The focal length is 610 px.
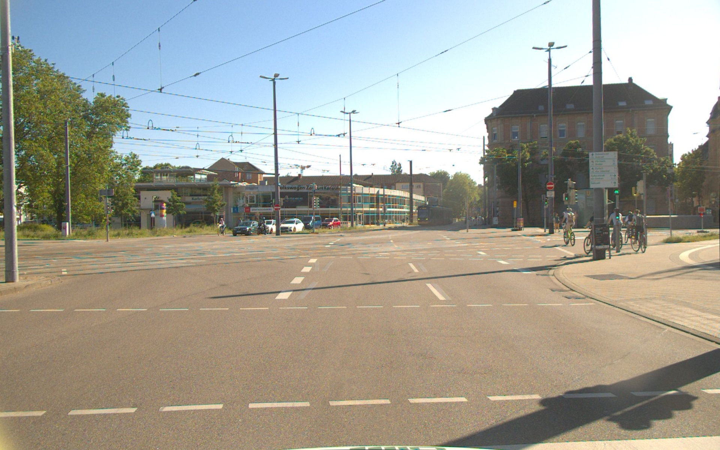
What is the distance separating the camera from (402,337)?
26.5 ft

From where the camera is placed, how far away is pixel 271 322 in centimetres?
920

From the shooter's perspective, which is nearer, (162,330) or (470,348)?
(470,348)

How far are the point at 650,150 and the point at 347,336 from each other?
259 ft

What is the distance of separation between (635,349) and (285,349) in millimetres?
4250

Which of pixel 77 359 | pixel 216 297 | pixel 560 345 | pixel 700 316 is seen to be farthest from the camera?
pixel 216 297

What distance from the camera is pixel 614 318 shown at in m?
9.87

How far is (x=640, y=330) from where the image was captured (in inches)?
345

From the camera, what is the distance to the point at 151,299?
39.0ft

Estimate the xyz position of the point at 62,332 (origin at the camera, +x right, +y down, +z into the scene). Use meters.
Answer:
(-4.19, 1.46, 8.37)

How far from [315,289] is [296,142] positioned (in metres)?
20.6

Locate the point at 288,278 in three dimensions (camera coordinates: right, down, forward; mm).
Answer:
(-2077, 1441, 16201)

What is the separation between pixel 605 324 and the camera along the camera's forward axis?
30.5 ft

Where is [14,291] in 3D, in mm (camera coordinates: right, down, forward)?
(-7224, 1381, 12428)

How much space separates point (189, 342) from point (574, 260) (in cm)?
1685

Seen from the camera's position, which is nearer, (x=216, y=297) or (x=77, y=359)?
(x=77, y=359)

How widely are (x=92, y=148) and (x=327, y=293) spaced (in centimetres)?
6559

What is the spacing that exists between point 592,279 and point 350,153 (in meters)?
62.1

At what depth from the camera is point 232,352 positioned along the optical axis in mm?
7077

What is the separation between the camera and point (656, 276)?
15294mm

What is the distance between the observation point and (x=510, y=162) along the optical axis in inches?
3066

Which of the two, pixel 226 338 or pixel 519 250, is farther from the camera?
pixel 519 250

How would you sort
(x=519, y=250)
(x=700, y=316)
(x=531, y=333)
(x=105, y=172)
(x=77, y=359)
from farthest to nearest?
(x=105, y=172)
(x=519, y=250)
(x=700, y=316)
(x=531, y=333)
(x=77, y=359)
